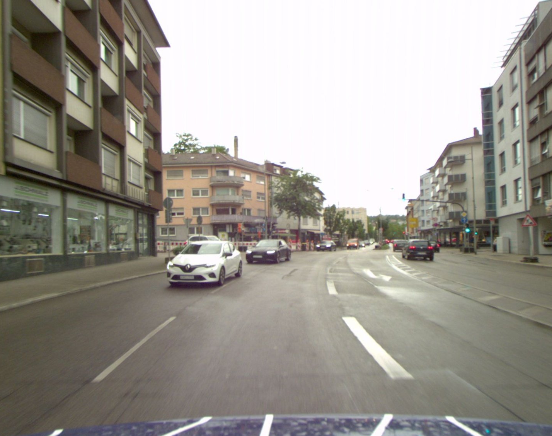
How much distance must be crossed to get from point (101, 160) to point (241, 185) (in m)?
35.2

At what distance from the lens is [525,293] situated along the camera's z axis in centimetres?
990

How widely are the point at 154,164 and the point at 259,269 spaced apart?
39.6 feet

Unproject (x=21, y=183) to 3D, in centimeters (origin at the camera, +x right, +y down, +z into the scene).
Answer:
(-884, -117, 1213)

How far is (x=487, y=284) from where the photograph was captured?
11920 millimetres

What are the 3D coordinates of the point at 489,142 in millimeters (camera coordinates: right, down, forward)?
(20690, -7286, 35103)

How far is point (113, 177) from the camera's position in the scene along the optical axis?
1902cm

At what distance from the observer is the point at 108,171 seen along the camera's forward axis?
1842cm

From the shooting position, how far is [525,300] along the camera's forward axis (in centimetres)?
879

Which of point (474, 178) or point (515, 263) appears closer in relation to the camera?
point (515, 263)

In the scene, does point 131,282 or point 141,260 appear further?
point 141,260

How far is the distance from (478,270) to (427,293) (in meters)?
9.45

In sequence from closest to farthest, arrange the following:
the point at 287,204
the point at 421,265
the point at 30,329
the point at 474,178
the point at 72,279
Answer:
the point at 30,329, the point at 72,279, the point at 421,265, the point at 287,204, the point at 474,178

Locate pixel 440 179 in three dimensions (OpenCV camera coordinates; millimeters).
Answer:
(31914, -7388, 69666)

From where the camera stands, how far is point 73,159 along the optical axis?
46.9 feet

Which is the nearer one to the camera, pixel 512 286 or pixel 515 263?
pixel 512 286

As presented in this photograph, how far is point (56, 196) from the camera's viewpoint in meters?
14.3

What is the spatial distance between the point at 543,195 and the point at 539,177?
1608 mm

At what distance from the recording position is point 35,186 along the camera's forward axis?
1286 centimetres

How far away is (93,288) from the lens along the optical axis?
35.1 ft

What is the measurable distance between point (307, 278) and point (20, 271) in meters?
10.2

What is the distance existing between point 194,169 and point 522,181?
39.3 metres

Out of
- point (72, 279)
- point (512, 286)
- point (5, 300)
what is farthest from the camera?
point (72, 279)
